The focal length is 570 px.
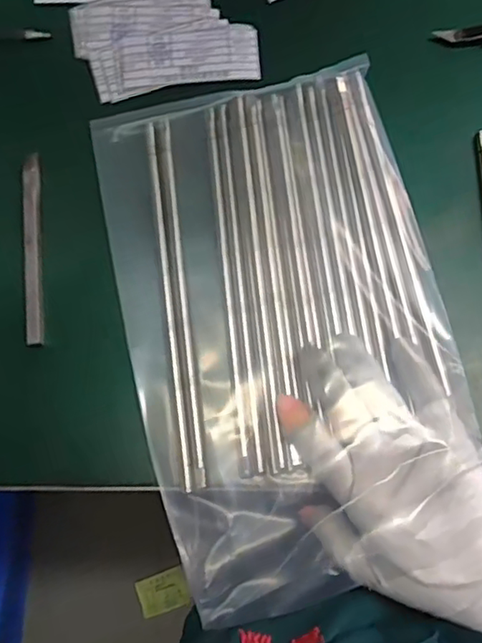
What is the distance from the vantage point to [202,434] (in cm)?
34.1

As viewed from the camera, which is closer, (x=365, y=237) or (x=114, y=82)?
(x=365, y=237)

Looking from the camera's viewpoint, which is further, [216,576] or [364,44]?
[364,44]

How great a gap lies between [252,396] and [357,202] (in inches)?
5.45

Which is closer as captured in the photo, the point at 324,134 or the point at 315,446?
the point at 315,446

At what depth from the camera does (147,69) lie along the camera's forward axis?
41.0 centimetres

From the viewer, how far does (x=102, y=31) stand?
42.0cm

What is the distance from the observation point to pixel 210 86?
402mm

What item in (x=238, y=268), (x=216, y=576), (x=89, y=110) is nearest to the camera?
(x=216, y=576)

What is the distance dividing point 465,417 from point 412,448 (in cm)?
4.6

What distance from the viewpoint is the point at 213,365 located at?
0.351 meters

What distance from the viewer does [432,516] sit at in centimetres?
28.7

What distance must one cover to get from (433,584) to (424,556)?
0.015 metres

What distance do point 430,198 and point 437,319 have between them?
0.291 ft

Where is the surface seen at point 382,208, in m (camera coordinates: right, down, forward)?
(0.089, -0.072, 0.353)

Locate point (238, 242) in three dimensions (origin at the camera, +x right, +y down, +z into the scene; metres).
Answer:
(-0.001, -0.051, 0.366)

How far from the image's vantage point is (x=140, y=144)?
0.395m

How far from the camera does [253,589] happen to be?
32.6 centimetres

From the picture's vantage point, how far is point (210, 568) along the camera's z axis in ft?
1.064

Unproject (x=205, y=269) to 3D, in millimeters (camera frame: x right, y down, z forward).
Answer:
(-22, -33, 366)

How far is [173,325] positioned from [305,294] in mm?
85

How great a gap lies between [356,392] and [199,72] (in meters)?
0.253

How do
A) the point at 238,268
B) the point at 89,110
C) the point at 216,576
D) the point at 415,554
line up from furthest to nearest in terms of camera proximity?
1. the point at 89,110
2. the point at 238,268
3. the point at 216,576
4. the point at 415,554
